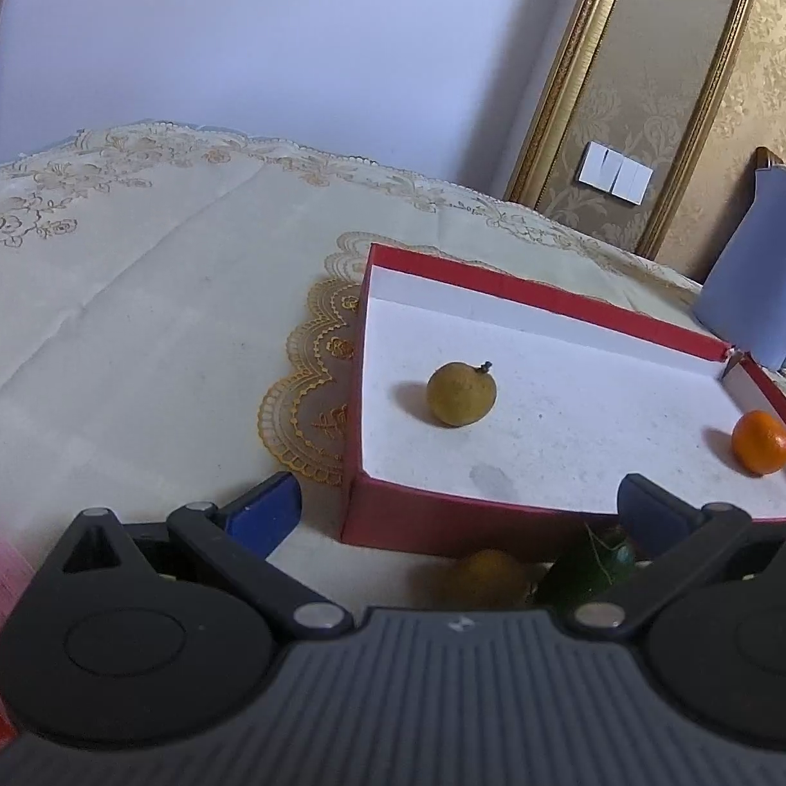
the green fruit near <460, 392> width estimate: 3.0 cm
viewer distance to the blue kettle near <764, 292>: 45.9 cm
